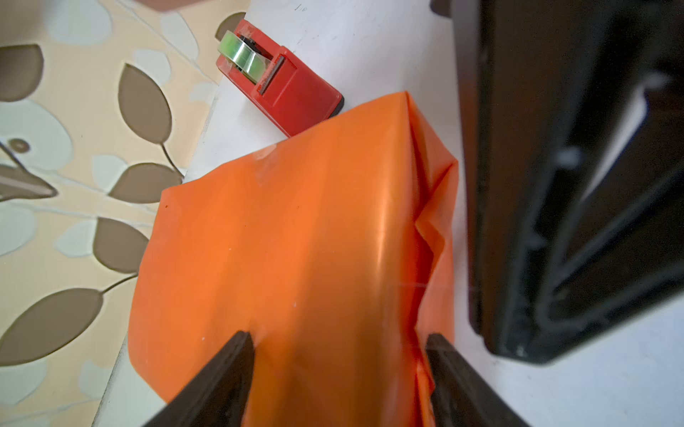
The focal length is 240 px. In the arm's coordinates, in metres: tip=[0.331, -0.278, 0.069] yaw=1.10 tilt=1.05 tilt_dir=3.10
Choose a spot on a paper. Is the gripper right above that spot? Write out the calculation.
Paper: at (296, 240)
Spot straight below the gripper: (339, 351)
Error right in the picture ≈ -0.008 m
Error up in the picture ≈ 0.040 m
Picture right, in the arm's axes = (cos(yaw), sin(yaw)) = (cos(1.10), sin(1.10)) = (0.454, 0.891)
Picture up, in the arm's axes = (-sin(yaw), cos(yaw)) = (-0.891, 0.454)
Move = error right * picture right + error up * picture up = -0.008 * (0.454, 0.891) + 0.040 * (-0.891, 0.454) = (-0.039, 0.011) m
Goal = tip + move = (0.331, -0.278) + (-0.039, 0.011) = (0.292, -0.267) m
Length of the move = sqrt((-0.039)^2 + 0.011^2) = 0.041 m
Lined up (within 0.02 m)? 0.041 >= 0.02, so no
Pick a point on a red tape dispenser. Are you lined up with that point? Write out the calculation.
Red tape dispenser: at (281, 88)
Spot straight below the gripper: (339, 351)
Error right in the picture ≈ -0.051 m
Error up in the picture ≈ 0.173 m
Picture right, in the arm's axes = (cos(yaw), sin(yaw)) = (cos(1.10), sin(1.10)) = (0.454, 0.891)
Picture up, in the arm's axes = (-sin(yaw), cos(yaw)) = (-0.891, 0.454)
Move = error right * picture right + error up * picture up = -0.051 * (0.454, 0.891) + 0.173 * (-0.891, 0.454) = (-0.177, 0.033) m
Goal = tip + move = (0.331, -0.278) + (-0.177, 0.033) = (0.154, -0.245) m
Length of the move = sqrt((-0.177)^2 + 0.033^2) = 0.180 m
Lined up (within 0.02 m)? 0.180 >= 0.02, so no
